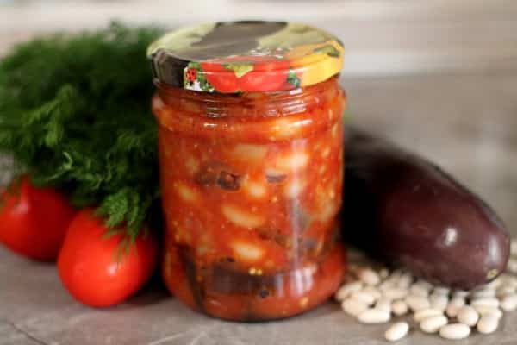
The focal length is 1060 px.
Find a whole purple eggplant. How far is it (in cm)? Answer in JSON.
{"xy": [418, 215], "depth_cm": 50.0}
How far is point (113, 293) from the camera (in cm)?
49.6
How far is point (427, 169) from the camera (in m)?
0.519
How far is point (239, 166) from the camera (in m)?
0.460
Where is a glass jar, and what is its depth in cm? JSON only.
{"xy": [251, 197], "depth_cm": 46.6}
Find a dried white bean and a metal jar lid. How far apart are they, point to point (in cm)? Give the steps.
Dried white bean: at (455, 331), depth ≈ 47.2 cm
Metal jar lid: at (246, 57), depth ≈ 45.5 cm
Offset in the image plane ≈ 15.1 cm
Depth offset = 47.2 - 45.5 = 1.7 cm
Distance = √(offset in the image plane² + depth offset²) = √(15.1² + 1.7²) = 15.2 cm
